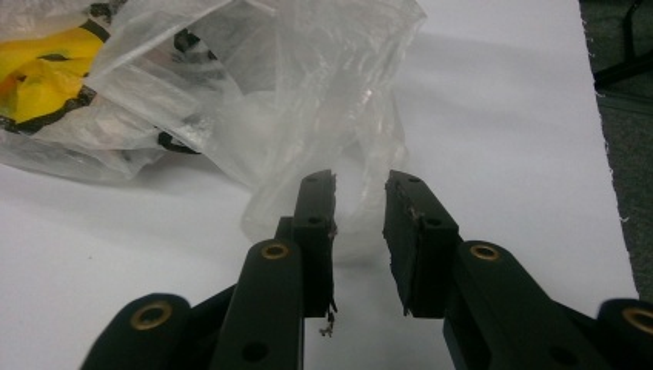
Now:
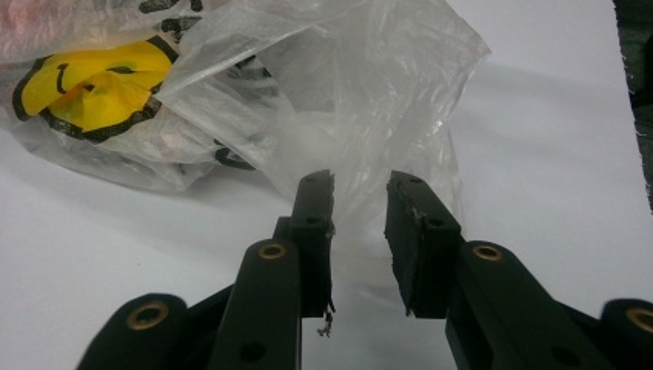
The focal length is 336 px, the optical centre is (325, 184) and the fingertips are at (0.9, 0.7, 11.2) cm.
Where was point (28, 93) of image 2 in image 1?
out of view
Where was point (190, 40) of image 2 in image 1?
[117, 23]
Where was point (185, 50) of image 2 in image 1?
[113, 32]
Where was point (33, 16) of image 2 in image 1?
out of view
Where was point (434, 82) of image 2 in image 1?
[361, 50]
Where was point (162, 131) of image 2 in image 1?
[98, 117]
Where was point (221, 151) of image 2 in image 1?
[162, 136]
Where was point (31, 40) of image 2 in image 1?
out of view
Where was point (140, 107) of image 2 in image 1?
[75, 94]
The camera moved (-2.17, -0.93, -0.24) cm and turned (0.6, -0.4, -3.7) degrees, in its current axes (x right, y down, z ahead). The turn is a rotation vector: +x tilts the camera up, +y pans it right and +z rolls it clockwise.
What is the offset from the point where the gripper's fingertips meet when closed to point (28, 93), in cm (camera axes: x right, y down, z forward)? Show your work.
Same point in image 1: out of view, so can't triangulate
Depth: about 15.0 cm
Right of the camera = (x - centre x) * depth / focal length = (28 - 325) * 15.0 / 336 = -13.3 cm
Down from the camera = (y - centre y) * depth / focal length = (93 - 184) * 15.0 / 336 = -4.1 cm
From the fingertips = (right, down, depth) - fingertips = (-13.3, -4.1, 15.0) - (0.9, 0.7, 11.2) = (-14.2, -4.8, 3.8) cm
Would closing now pinch that exact spot? no
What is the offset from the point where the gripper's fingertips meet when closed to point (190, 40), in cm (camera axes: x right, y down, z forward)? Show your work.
Same point in image 1: (117, 23)
Lens distortion: small
Without the rotation = (117, 23) rotated by (-0.6, 0.4, 3.7) degrees = (132, 15)
Parallax in x = 132 - 190 = -58 px
Pixels from centre = 132 - 325 = -193 px
Depth = (focal length * move right - pixels from centre * move ahead) / parallax = (336 * (-2.17) - (-193) * (-0.24)) / (-58) = (-729.12 - 46.32) / (-58) = -775.44 / (-58) = 13.4 cm
Right of the camera = (x - centre x) * depth / focal length = (190 - 325) * 13.4 / 336 = -5.4 cm
Down from the camera = (y - centre y) * depth / focal length = (40 - 184) * 13.4 / 336 = -5.7 cm
From the fingertips = (right, down, depth) - fingertips = (-5.4, -5.7, 13.4) - (0.9, 0.7, 11.2) = (-6.3, -6.4, 2.2) cm
Would closing now pinch that exact spot? no
